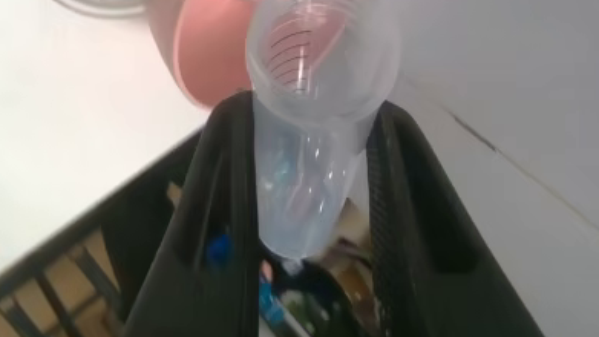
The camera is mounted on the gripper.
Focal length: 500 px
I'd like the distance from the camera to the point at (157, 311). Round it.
~0.08 m
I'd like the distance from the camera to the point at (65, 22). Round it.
~0.26 m
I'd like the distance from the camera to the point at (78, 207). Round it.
~0.39 m
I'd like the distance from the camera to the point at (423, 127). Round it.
~0.51 m
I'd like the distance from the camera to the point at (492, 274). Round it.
~0.08 m
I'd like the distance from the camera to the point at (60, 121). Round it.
~0.31 m
